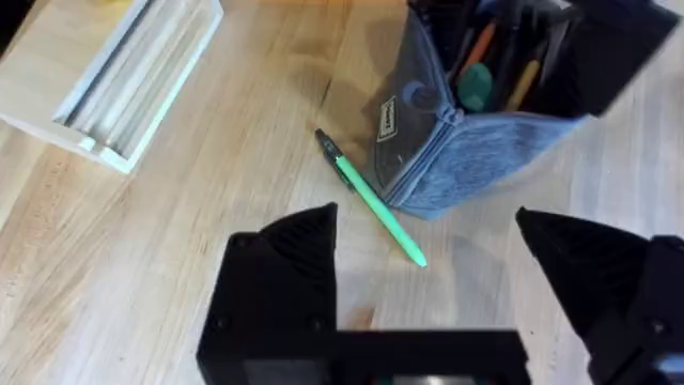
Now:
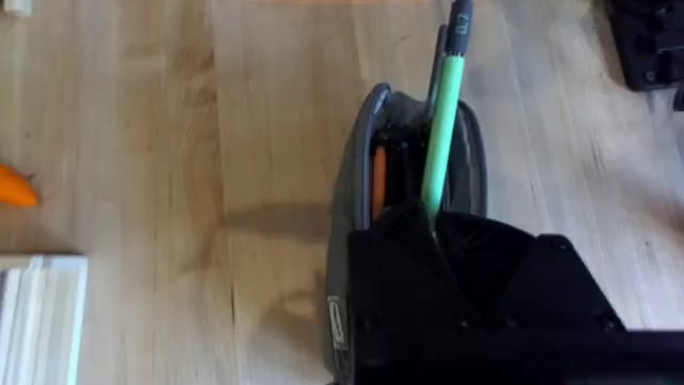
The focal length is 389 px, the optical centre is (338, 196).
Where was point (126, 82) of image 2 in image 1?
out of view
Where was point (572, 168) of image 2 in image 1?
[680, 94]
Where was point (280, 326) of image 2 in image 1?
[359, 121]
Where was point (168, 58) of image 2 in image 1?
out of view
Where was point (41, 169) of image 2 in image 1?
out of view
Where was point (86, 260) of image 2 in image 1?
[221, 14]
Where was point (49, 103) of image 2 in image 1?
out of view
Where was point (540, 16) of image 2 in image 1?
out of view
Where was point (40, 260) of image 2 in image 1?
out of view
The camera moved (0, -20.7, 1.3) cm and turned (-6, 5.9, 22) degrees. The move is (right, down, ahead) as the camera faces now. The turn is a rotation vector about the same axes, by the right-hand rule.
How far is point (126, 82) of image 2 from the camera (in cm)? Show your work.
In image 1: out of view, so can't triangulate
Depth by eye ≈ 37.3 cm
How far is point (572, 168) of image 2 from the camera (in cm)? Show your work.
In image 1: (680, 94)
Lens distortion: small
Without the rotation = (680, 94) rotated by (6, -5.9, -22) degrees = (563, -53)
Disparity in y = -53 - 168 = -221 px
Pixels from centre = -53 - 196 = -249 px
Depth = (focal length × move down - pixels from centre × move ahead) / disparity = (389 × (-20.7) - (-249) × 1.3) / (-221) = (-8052.3 - (-323.7)) / (-221) = -7728.6 / (-221) = 35.0 cm
